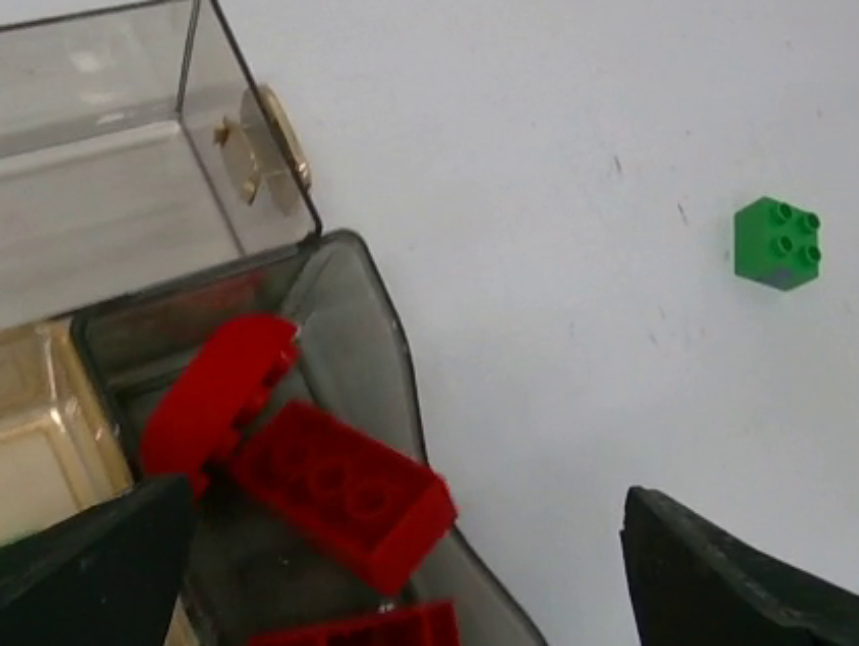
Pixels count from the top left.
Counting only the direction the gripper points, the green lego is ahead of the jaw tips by 8 in.
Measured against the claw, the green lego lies right.
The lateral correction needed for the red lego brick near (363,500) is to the left.
